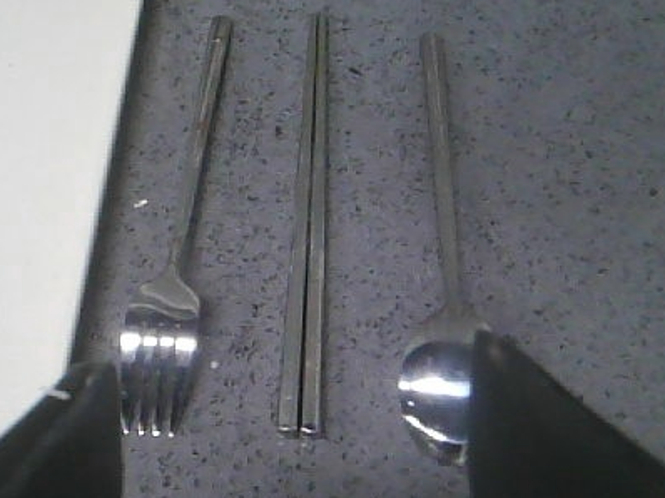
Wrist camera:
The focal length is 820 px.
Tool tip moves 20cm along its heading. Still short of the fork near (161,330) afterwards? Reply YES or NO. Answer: NO
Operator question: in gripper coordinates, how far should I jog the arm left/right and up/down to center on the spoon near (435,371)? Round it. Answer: Right 5cm, then down 8cm
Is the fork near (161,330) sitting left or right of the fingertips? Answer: Left
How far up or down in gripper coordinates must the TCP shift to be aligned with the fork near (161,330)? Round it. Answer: Down 7cm
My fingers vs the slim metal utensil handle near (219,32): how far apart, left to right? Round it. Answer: Left 3cm
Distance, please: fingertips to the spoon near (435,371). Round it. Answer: 17cm
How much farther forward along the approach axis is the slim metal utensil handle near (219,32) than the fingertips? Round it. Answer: 26cm
